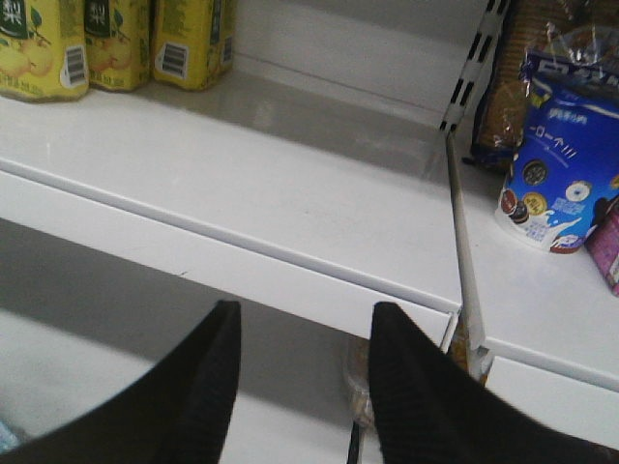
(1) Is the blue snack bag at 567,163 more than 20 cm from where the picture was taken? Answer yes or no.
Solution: yes
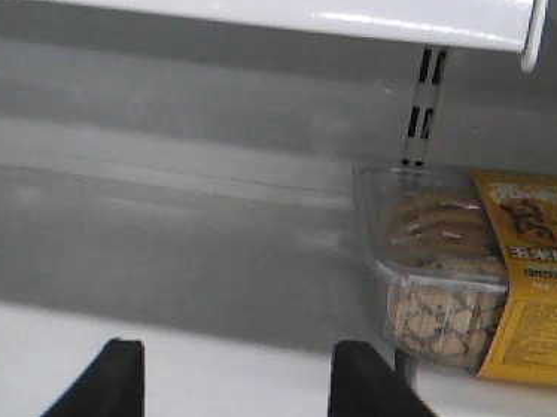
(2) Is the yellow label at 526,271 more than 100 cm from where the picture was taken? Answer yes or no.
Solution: no
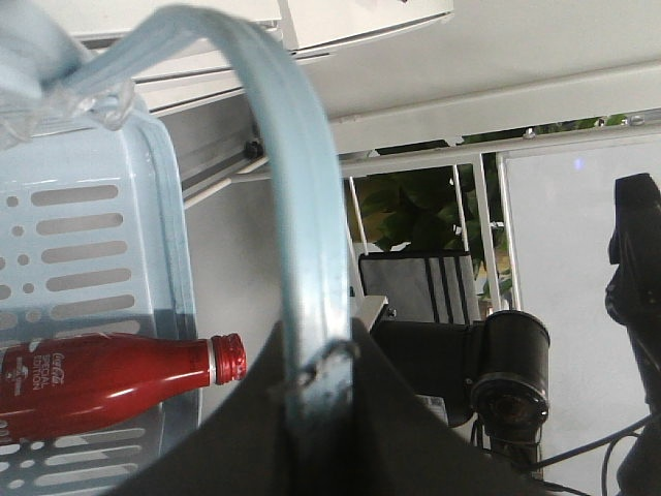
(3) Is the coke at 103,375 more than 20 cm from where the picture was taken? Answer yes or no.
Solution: yes
